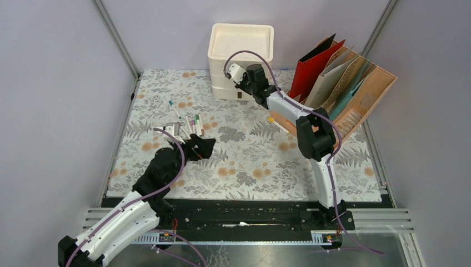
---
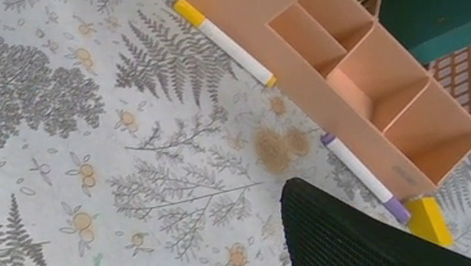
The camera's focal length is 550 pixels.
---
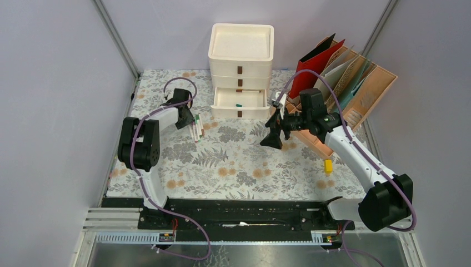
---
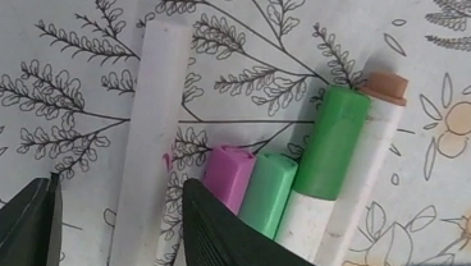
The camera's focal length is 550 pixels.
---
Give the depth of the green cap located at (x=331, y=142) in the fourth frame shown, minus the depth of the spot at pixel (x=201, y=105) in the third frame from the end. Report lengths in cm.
-31.9
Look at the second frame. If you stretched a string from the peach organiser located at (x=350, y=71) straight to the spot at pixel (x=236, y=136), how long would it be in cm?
17.4
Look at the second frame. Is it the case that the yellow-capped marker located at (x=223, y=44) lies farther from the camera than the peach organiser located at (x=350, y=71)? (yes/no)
No.
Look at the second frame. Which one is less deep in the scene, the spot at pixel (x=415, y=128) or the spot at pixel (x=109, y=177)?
spot at pixel (x=109, y=177)
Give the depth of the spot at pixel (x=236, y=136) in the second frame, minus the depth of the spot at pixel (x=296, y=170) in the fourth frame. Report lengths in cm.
33.0
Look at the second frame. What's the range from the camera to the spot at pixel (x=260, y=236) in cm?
45.5
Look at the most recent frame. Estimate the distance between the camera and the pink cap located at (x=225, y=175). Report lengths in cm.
15.2
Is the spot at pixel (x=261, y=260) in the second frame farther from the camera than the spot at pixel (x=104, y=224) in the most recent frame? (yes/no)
Yes.
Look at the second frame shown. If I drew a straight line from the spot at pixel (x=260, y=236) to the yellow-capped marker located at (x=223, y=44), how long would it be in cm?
18.2
